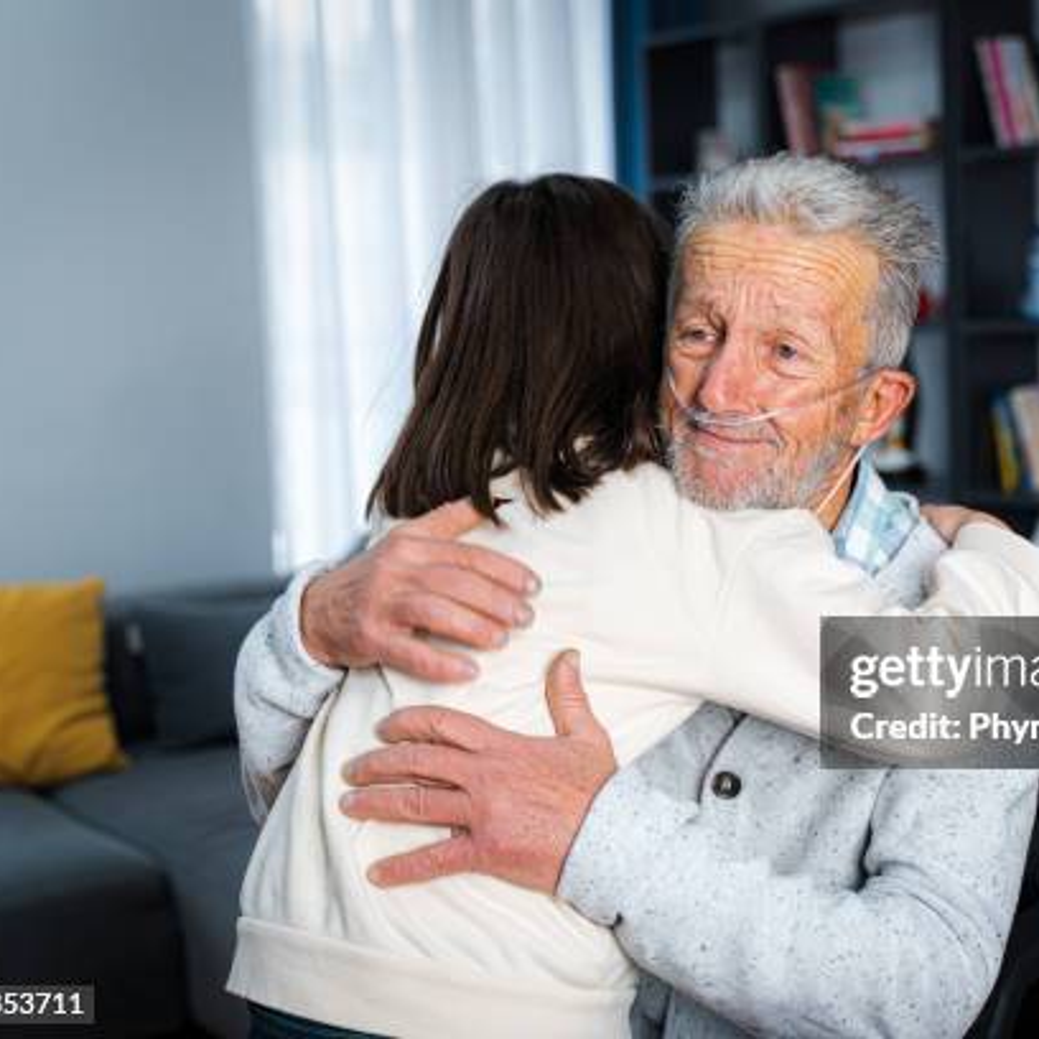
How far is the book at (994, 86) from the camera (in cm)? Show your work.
Edge pixels: (985, 38), (1006, 148)
Physical span ≈ 26.8 cm
Apparent span = sqrt((1006 - 985)^2 + (148 - 38)^2) = 112 px
Focal length ≈ 1650 px
Distance from the camera = focal length * physical span / apparent span = 1650 * 26.8 / 112 = 394.8 cm
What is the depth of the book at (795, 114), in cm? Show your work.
Edge pixels: (791, 62), (803, 154)
Physical span ≈ 24.7 cm
Apparent span = sqrt((803 - 791)^2 + (154 - 62)^2) = 93 px
Distance from the camera = focal length * physical span / apparent span = 1650 * 24.7 / 93 = 438.2 cm
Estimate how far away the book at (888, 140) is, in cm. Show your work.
Edge pixels: (828, 143), (935, 138)
Physical span ≈ 27.9 cm
Apparent span = sqrt((935 - 828)^2 + (143 - 138)^2) = 107 px
Distance from the camera = focal length * physical span / apparent span = 1650 * 27.9 / 107 = 430.2 cm
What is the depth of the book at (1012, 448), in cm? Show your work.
Edge pixels: (1000, 393), (1015, 493)
Physical span ≈ 24.7 cm
Apparent span = sqrt((1015 - 1000)^2 + (493 - 393)^2) = 101 px
Distance from the camera = focal length * physical span / apparent span = 1650 * 24.7 / 101 = 403.5 cm
